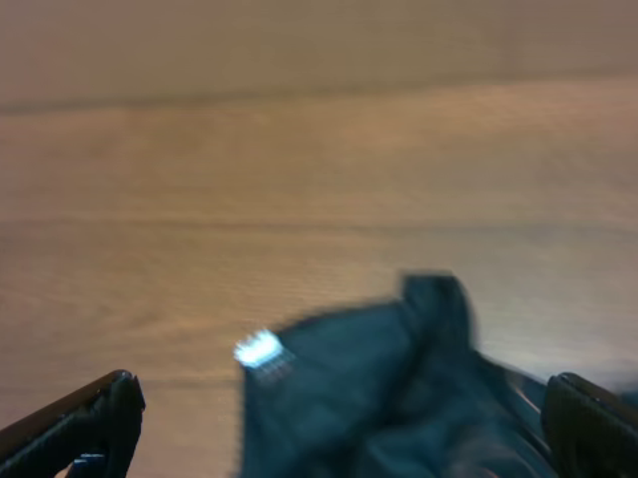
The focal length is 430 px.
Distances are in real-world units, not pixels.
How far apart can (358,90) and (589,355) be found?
31.3 centimetres

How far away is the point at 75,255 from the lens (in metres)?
0.42

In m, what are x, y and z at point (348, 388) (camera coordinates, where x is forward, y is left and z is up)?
(0.278, -0.020, -0.097)

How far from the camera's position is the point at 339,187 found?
0.38m

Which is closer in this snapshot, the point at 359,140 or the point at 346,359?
the point at 346,359

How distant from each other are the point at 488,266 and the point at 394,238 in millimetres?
73

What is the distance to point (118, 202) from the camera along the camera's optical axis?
447mm

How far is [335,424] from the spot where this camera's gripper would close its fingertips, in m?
0.19

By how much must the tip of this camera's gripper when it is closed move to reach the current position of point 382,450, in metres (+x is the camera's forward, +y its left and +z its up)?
(0.143, -0.031, -0.083)

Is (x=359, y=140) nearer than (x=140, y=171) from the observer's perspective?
Yes

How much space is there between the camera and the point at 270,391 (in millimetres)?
293

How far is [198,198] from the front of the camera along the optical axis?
1.374 ft

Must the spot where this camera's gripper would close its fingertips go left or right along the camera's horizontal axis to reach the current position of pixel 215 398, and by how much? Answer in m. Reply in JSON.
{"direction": "left", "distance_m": 0.077}

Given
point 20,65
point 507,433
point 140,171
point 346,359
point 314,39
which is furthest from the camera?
point 20,65

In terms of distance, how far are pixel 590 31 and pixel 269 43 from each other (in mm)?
277

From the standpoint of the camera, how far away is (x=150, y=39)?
0.44 metres

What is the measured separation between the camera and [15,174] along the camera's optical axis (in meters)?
0.53

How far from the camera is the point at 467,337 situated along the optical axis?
0.27 metres

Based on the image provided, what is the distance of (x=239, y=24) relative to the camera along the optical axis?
400mm

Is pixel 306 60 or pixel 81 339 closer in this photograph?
pixel 81 339

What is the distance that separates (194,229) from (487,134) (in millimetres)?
272

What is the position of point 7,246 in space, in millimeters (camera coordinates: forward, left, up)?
(459, 320, -8)

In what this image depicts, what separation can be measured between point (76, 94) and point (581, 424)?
0.61 metres

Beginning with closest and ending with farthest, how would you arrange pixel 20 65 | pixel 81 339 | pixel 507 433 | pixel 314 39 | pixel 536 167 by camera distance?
pixel 507 433 → pixel 536 167 → pixel 81 339 → pixel 314 39 → pixel 20 65

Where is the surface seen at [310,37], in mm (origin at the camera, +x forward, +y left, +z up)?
(395, 7, 185)

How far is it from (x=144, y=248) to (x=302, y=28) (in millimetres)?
246

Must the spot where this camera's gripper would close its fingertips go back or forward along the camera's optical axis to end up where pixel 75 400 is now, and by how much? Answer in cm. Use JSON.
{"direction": "back", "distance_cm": 1.7}
